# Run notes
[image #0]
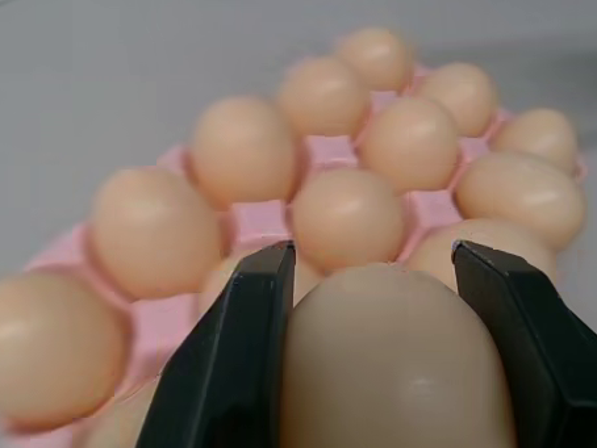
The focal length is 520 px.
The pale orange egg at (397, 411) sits 6.7 cm from the camera.
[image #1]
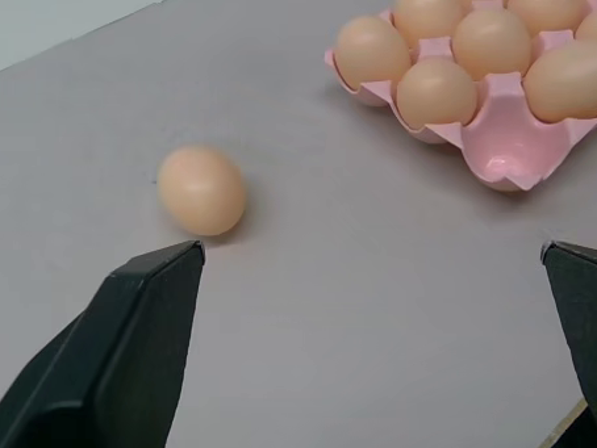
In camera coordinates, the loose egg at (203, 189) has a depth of 22.7 cm.
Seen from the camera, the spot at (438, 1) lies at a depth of 27.8 cm.
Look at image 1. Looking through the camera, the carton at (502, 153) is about 25.6 cm away.
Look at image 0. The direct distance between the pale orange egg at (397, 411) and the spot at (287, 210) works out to 11.8 cm.
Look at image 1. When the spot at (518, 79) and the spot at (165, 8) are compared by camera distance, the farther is the spot at (165, 8).
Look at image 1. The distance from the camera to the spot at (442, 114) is 24.0 cm.
